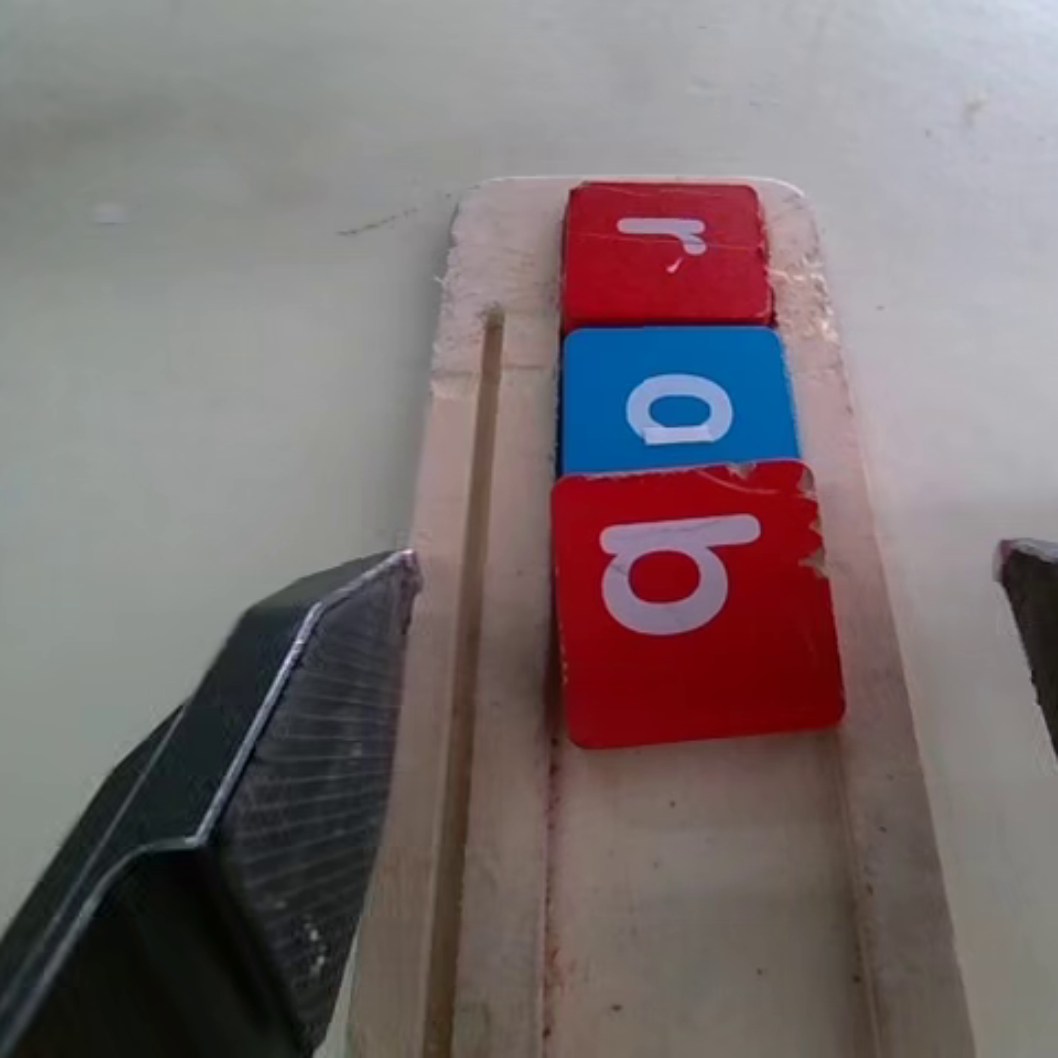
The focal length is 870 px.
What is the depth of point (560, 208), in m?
0.15
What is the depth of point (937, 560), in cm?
11.5
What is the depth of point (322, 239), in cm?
14.9
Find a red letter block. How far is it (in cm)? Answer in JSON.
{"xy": [695, 616], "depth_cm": 9.9}
